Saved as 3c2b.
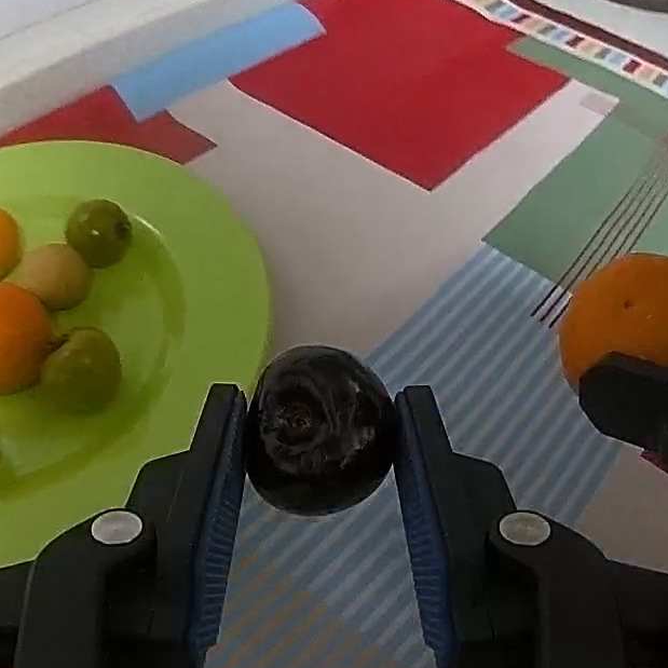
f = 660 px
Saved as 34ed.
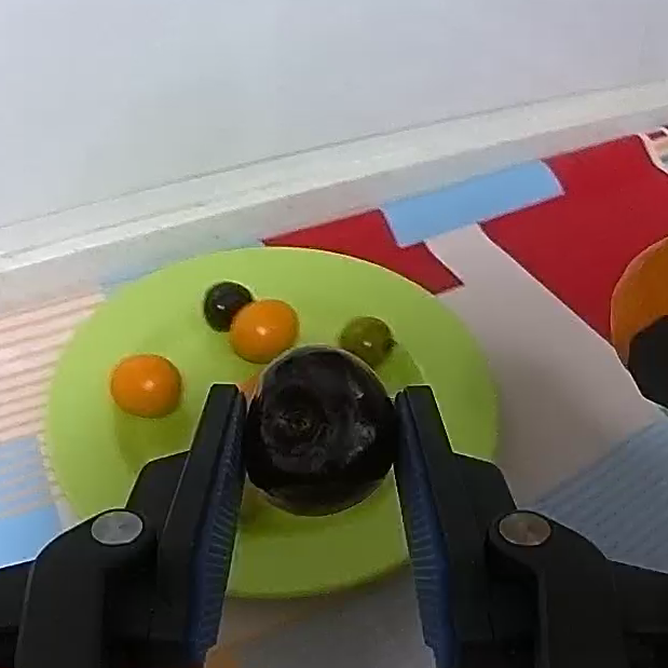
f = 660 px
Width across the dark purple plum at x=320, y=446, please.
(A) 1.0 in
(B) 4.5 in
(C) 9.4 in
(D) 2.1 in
(A)
